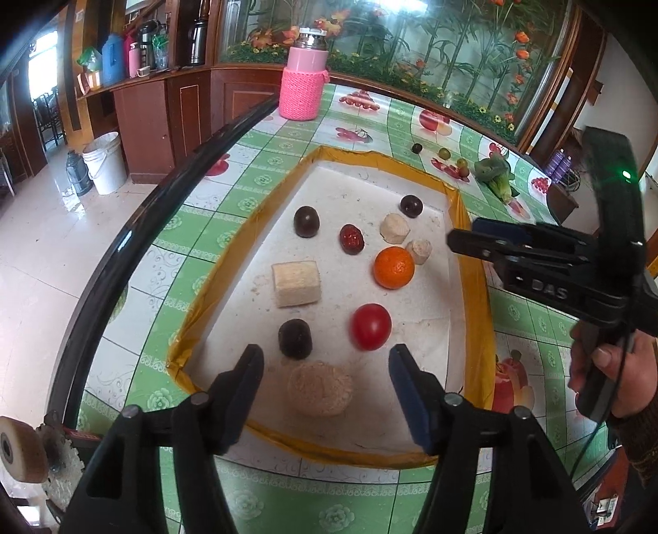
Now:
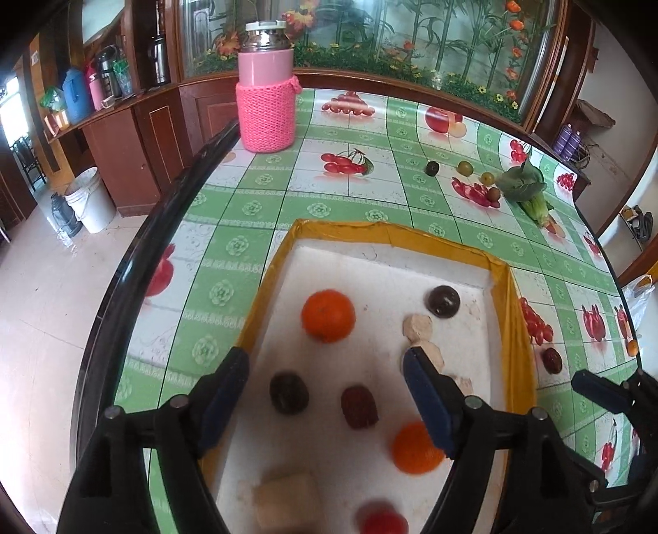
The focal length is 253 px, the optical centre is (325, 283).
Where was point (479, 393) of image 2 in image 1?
[439, 264]
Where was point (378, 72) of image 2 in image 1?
[390, 83]
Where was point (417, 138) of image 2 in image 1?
[410, 131]
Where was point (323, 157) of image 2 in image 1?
[337, 129]
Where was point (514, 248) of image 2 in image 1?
[474, 204]
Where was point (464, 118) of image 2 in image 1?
[451, 121]
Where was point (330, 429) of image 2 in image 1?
[330, 252]
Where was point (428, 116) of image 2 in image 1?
[422, 116]
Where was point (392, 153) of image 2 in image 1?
[388, 136]
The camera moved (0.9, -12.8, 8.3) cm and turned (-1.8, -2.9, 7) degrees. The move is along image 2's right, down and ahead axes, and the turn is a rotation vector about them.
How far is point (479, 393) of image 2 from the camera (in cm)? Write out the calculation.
Same point in image 1: (439, 264)
Lens distortion: too large to triangulate
Depth ≈ 15.5 cm
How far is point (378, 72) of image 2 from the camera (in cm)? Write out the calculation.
Same point in image 1: (390, 83)
Lens distortion: too large to triangulate
Depth ≈ 80.2 cm
